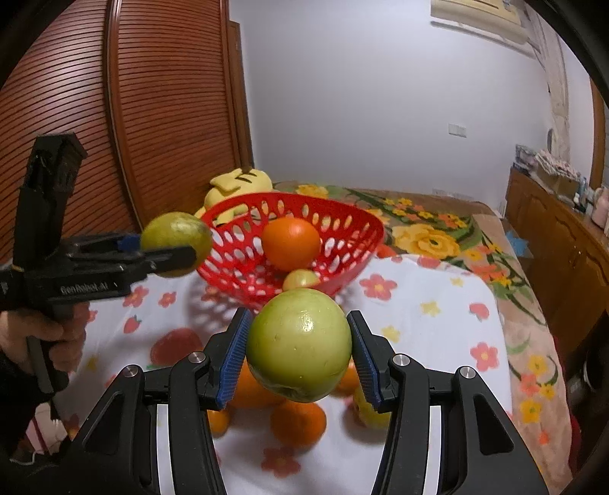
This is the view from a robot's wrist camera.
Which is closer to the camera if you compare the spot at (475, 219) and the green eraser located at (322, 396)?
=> This photo doesn't show any green eraser.
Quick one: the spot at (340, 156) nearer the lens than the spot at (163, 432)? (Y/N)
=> N
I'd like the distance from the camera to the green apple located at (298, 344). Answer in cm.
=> 8.5 cm
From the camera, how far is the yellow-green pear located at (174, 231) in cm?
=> 17.6 cm
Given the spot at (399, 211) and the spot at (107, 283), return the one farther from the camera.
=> the spot at (399, 211)
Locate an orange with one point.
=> (291, 244)
